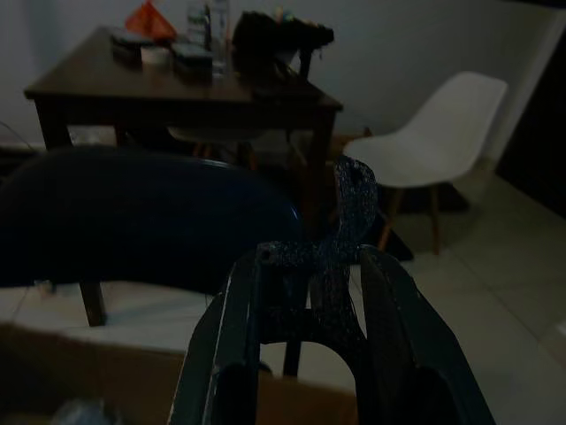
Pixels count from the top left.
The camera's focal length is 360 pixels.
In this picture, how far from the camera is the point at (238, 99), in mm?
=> 826 mm or so.
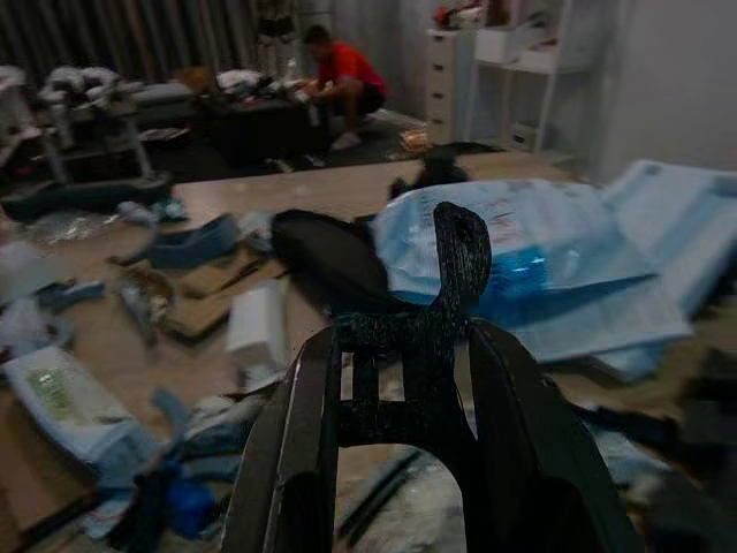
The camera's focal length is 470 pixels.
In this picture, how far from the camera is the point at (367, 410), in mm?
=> 99 mm or so.
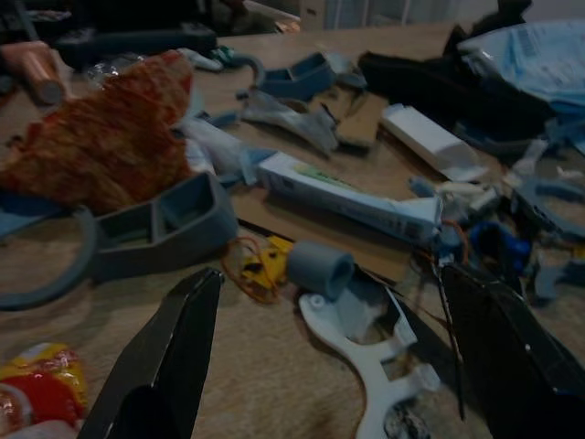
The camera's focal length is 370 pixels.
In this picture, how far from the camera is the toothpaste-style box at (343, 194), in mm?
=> 239 mm or so.
